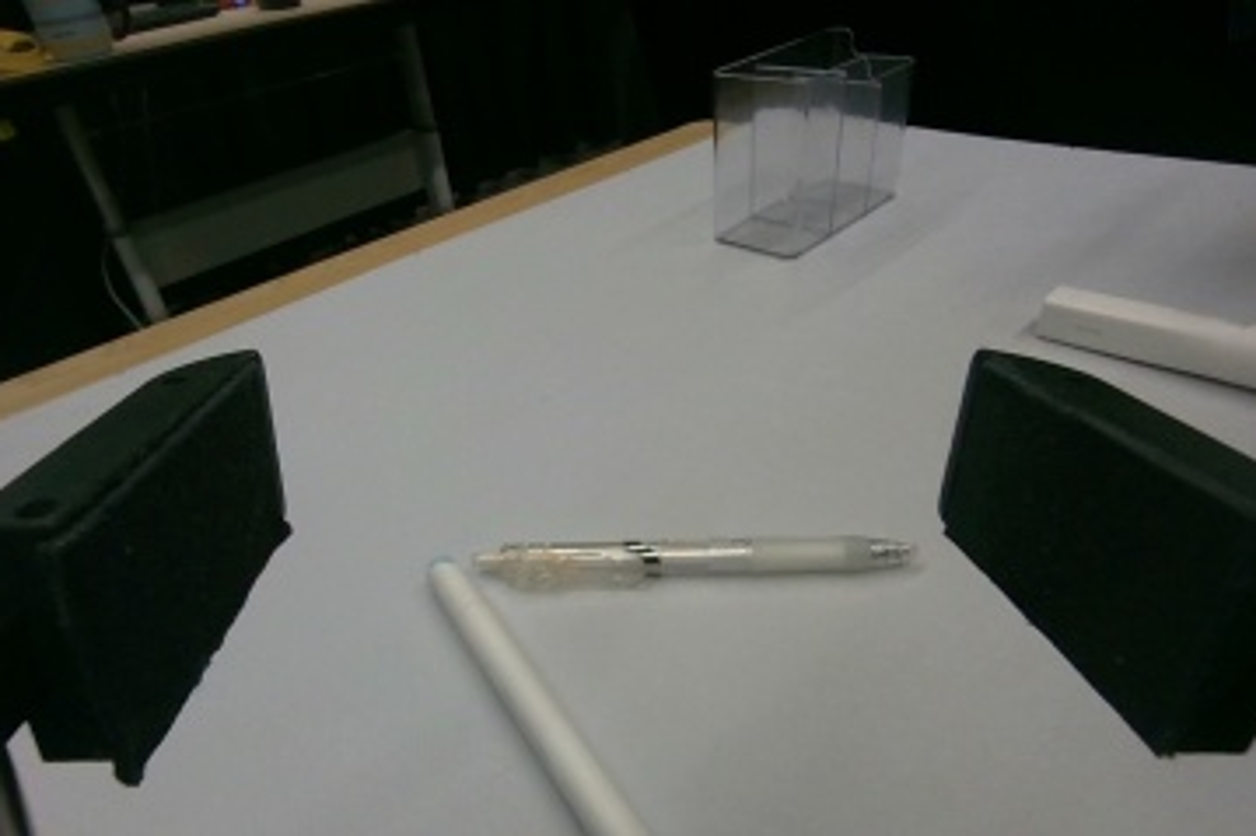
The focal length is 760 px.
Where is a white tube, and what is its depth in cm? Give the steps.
Pixel: (1163, 334)
Edges: (1162, 364), (1174, 309)
Size in the image = sqrt((1174 - 1162)^2 + (364 - 309)^2) = 56 px
Actual size ≈ 2.3 cm
Distance from the camera = focal length * actual size / size in the image = 760 * 2.3 / 56 = 31.2 cm
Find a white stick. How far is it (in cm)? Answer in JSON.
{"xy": [537, 711], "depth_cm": 21.5}
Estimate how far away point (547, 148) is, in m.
2.940
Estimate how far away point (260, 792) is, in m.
0.216
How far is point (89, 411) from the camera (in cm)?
40.9
